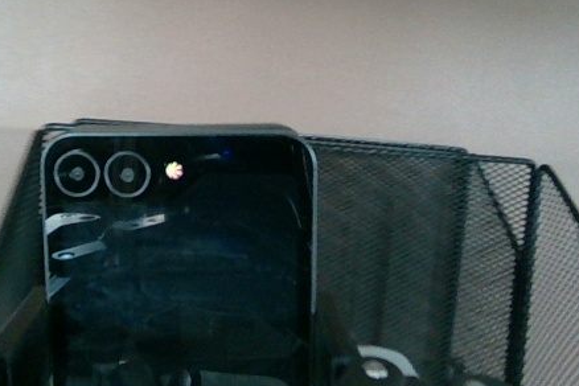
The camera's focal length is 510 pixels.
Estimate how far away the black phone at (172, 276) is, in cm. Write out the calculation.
True size ≈ 7.3 cm
Edges: (46, 276), (313, 276)
Apparent size = 313 - 46 = 267 px
Depth = focal length × true size / apparent size = 510 × 7.3 / 267 = 13.9 cm
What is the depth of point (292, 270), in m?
0.138
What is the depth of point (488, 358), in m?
0.281
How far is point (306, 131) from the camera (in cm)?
31.1
